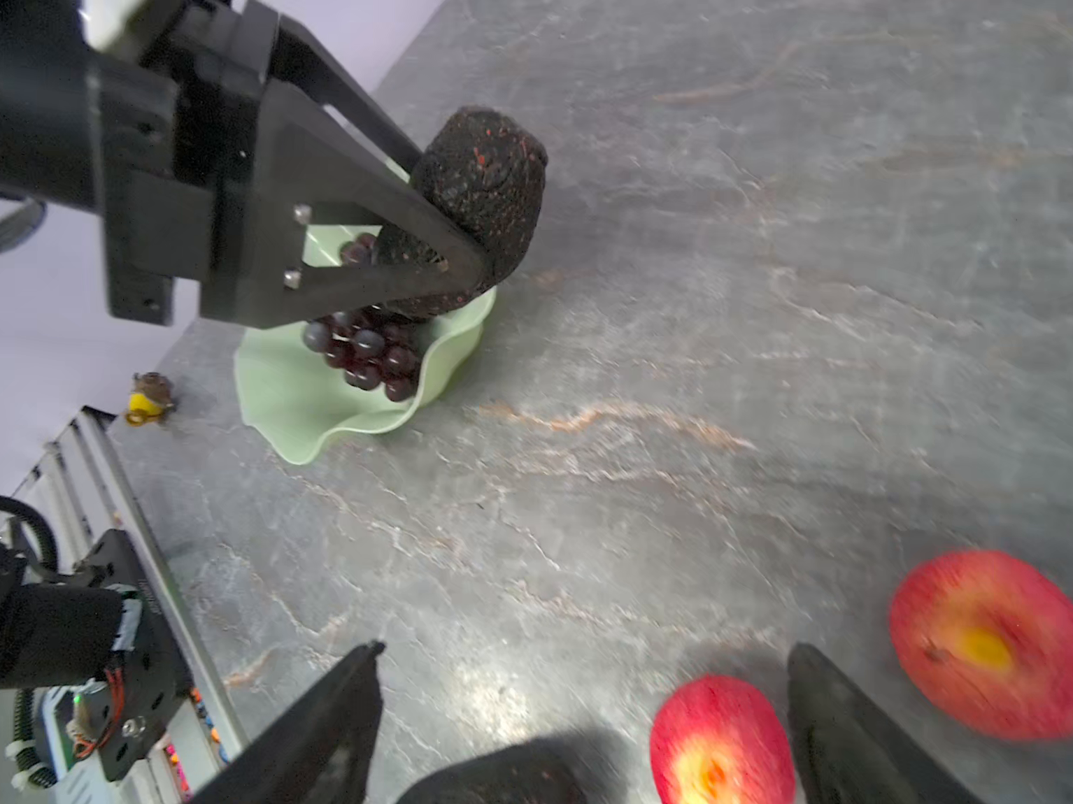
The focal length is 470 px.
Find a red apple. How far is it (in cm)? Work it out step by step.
Location: (1001, 651)
Edges: (939, 707), (1057, 589)
Size in pixels = √((1057 - 939)² + (707 - 589)²) = 167 px
Actual size ≈ 5.1 cm
Distance = focal length × actual size / size in pixels = 470 × 5.1 / 167 = 14.4 cm
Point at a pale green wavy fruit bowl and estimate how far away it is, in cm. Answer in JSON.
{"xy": [301, 406], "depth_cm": 33.9}
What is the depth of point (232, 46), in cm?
12.7
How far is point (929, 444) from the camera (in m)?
0.215
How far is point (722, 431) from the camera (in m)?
0.254
